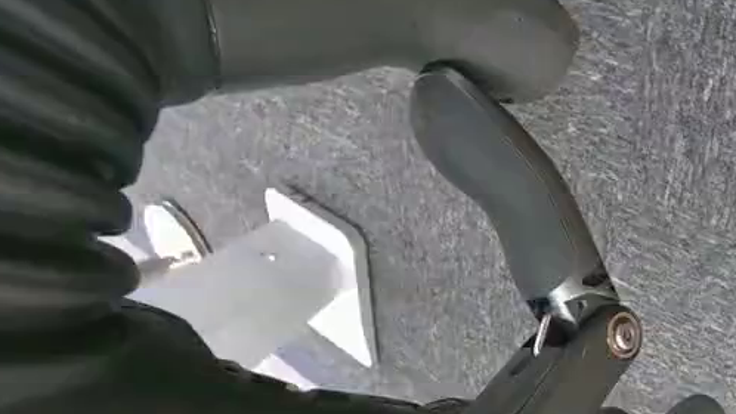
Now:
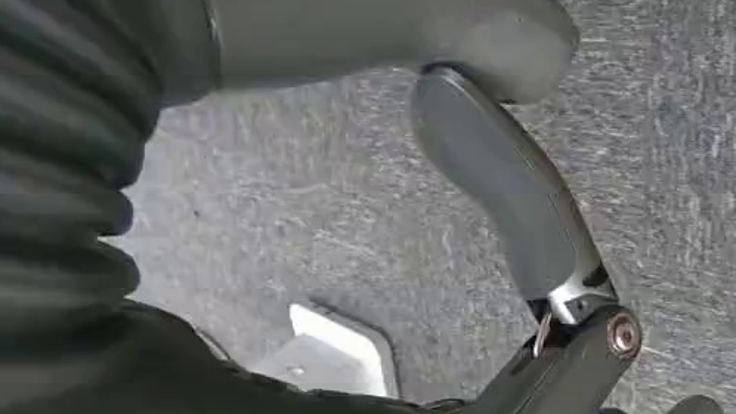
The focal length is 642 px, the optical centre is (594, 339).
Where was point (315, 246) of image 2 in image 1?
[295, 130]
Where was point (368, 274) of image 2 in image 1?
[348, 168]
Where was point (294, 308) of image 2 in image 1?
[270, 192]
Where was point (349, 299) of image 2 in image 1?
[327, 190]
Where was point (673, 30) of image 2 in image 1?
out of view
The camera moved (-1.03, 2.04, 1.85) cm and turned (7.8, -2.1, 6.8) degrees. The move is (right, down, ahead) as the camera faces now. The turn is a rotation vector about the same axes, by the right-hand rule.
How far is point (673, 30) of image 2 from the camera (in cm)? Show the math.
Match in image 1: out of view, so can't triangulate
Depth by eye ~ 62.2 cm
